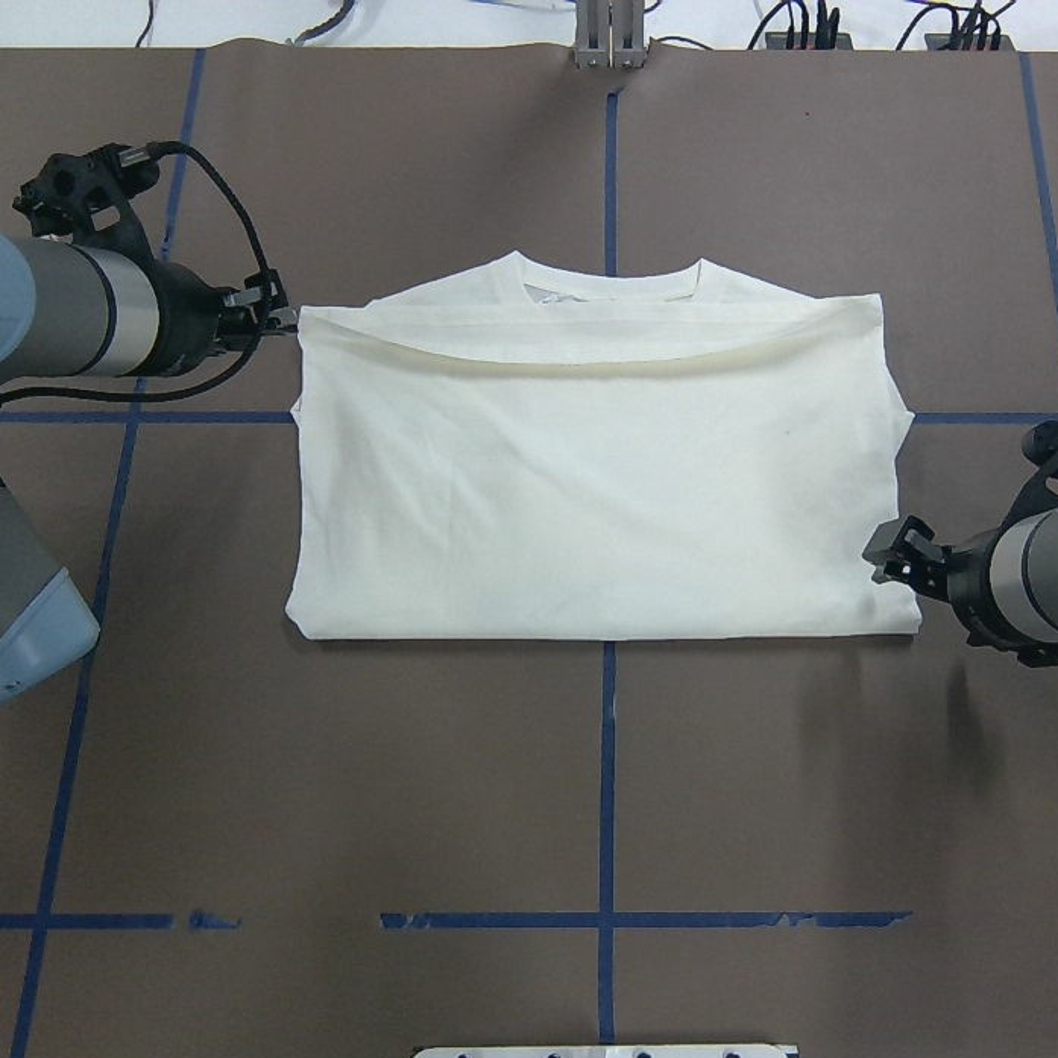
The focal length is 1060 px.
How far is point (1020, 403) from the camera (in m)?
0.908
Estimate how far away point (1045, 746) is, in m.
0.802
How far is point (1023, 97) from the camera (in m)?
1.025
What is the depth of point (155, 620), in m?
0.828
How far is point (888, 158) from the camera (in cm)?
99.7
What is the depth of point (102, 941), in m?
0.749
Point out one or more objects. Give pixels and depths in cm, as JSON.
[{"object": "aluminium frame post", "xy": [609, 34], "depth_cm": 99.1}]
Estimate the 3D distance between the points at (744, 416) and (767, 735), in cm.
26.8
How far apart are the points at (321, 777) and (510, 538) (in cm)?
23.2
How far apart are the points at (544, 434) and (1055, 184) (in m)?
0.536
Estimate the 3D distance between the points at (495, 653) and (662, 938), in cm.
24.4
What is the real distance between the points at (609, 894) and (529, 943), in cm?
6.6
